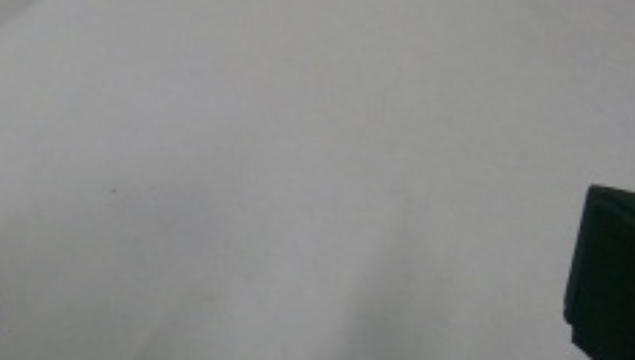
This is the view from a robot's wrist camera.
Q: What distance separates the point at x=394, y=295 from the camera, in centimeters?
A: 15 centimeters
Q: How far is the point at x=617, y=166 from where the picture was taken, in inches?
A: 8 inches
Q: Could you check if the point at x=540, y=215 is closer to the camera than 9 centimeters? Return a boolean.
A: False
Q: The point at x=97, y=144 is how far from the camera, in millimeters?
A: 160 millimeters
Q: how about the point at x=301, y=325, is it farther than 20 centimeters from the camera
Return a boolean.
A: False
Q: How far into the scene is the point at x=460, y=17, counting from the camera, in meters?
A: 0.23 meters
